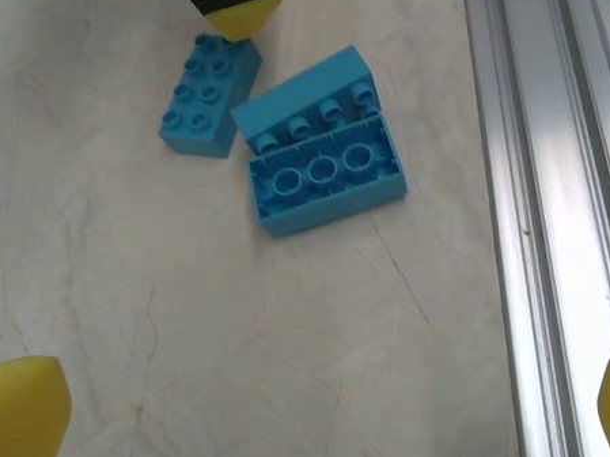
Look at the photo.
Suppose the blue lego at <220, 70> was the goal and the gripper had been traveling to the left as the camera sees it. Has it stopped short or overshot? stopped short
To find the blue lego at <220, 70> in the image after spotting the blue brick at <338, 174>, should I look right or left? left
